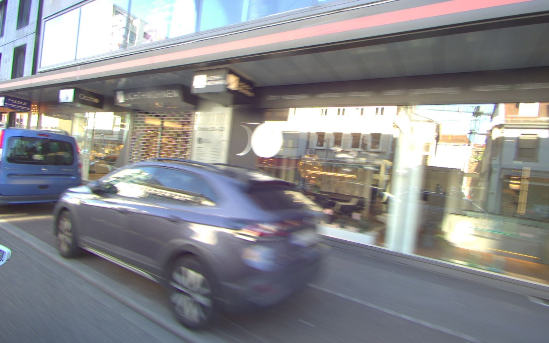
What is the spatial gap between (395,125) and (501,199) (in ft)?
14.2

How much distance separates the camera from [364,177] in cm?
1182

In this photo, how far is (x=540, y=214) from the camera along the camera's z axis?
8.18 m

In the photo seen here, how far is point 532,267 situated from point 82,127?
53.5ft

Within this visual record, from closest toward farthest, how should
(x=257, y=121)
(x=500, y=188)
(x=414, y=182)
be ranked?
1. (x=414, y=182)
2. (x=257, y=121)
3. (x=500, y=188)

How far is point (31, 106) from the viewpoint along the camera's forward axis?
14022mm

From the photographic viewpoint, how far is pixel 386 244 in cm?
661

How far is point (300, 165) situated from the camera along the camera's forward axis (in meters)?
11.5

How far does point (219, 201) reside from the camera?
2.55 meters

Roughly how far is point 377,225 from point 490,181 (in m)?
3.64

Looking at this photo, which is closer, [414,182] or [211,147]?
[414,182]

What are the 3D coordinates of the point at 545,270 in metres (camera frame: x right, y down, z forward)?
(5.59, 1.82, 5.85)

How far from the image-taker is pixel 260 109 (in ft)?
23.6

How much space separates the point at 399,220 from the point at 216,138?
5.13 m

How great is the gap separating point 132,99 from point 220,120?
342cm

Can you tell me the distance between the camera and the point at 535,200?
824cm

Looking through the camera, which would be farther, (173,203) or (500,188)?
(500,188)

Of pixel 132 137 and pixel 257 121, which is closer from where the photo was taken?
pixel 257 121

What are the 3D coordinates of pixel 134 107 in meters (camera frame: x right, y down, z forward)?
(-4.91, -2.42, 9.82)

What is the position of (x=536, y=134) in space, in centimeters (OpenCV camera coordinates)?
(630, -103, 681)

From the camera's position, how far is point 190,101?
814 centimetres

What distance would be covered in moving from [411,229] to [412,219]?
0.19m

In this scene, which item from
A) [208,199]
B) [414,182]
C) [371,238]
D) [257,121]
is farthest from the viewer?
[257,121]
